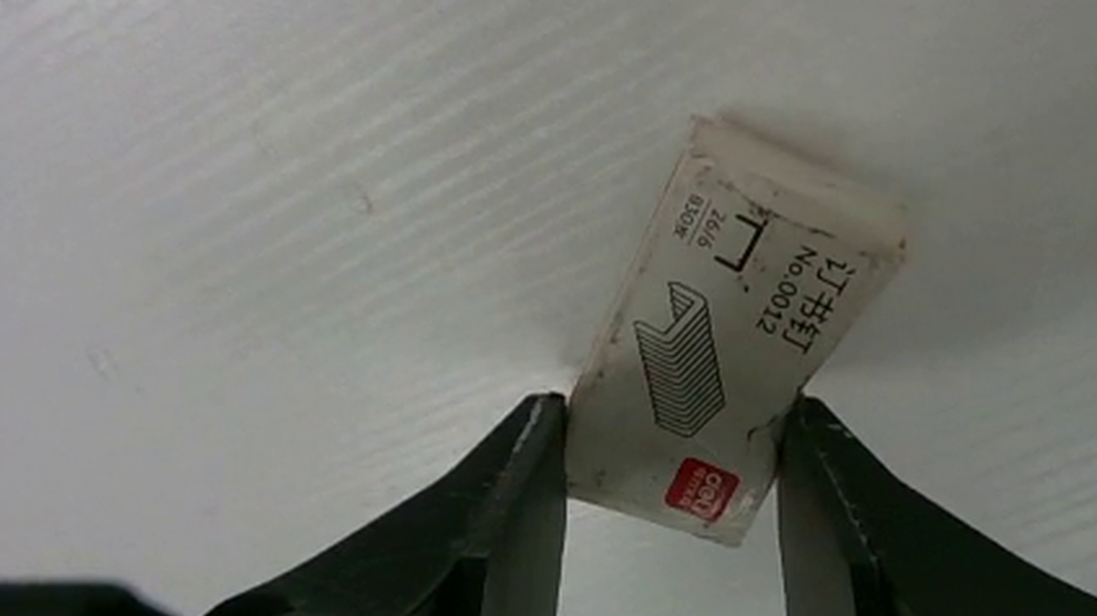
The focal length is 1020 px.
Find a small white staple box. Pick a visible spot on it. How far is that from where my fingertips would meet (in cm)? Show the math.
Where the fingertips would meet: at (671, 420), depth ≈ 14.9 cm
Small white staple box: at (764, 257), depth ≈ 13.3 cm
Forward = object depth − fingertip depth = 13.3 − 14.9 = -1.6 cm
Right of the fingertips ≈ 1.2 cm
Down from the fingertips ≈ -2.3 cm
Distance = √(forward² + right² + down²) = √((-1.6)² + 1.2² + (-2.3)²) = 3.0 cm
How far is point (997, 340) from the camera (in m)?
0.15
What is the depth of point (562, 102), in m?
0.14
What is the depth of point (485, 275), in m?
0.15
